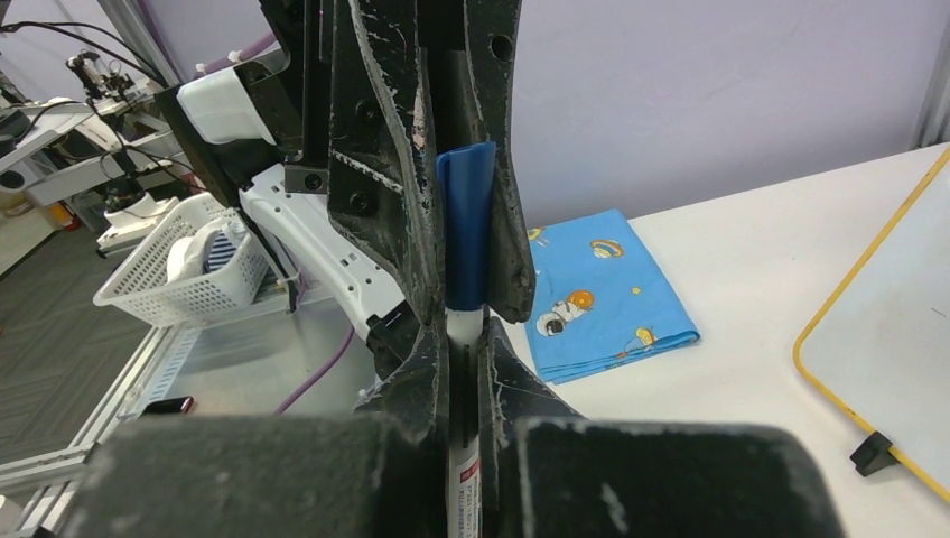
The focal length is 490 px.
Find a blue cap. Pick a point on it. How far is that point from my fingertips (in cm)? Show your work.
Where the fingertips would meet: at (467, 325), depth: about 15.0 cm
Blue cap: at (465, 225), depth: about 11.5 cm
Forward = object depth - fingertip depth = 11.5 - 15.0 = -3.5 cm
Right of the fingertips: about 0.0 cm
Down from the fingertips: about -2.7 cm
Distance = sqrt(forward^2 + right^2 + down^2) = sqrt((-3.5)^2 + 0.0^2 + (-2.7)^2) = 4.4 cm
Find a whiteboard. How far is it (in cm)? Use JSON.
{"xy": [896, 314], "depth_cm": 38.6}
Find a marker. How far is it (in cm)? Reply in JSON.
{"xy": [463, 325], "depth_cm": 12.0}
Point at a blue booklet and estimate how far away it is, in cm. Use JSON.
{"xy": [599, 296], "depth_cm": 61.5}
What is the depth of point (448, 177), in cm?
11.5
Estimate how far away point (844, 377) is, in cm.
41.4
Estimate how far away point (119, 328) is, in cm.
257.4
